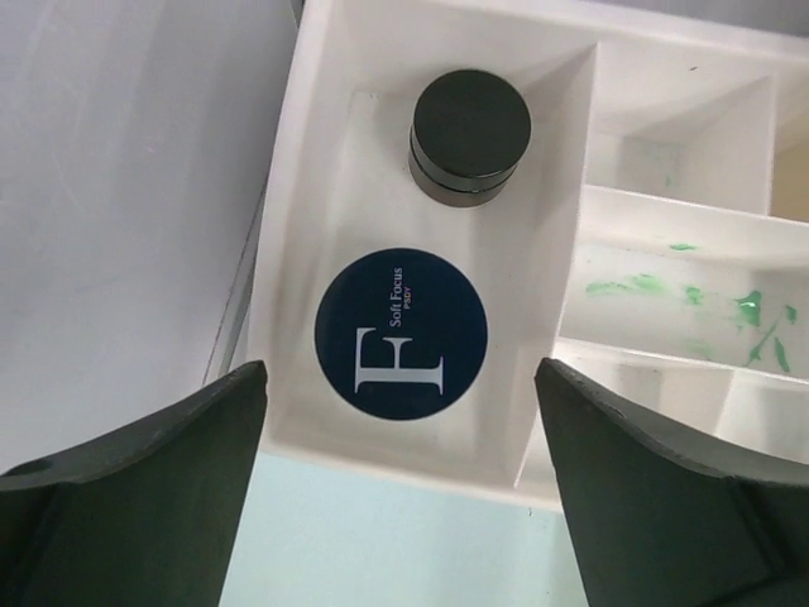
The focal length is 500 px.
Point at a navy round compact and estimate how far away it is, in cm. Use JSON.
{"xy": [400, 333], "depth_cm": 17.9}
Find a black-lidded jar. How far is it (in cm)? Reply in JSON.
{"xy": [470, 134], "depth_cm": 18.6}
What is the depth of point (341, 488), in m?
0.395
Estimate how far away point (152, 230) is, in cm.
29.7
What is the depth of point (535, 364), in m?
0.178
